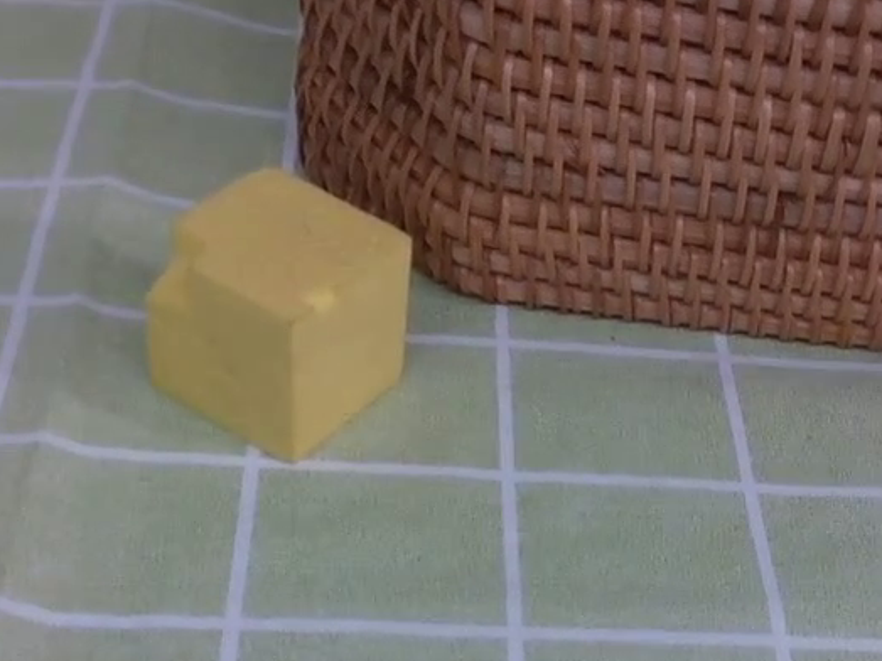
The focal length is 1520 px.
Query: Can you estimate how wide the yellow cube near (280,292) actually is, in m? Format: JSON
Result: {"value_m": 0.050}
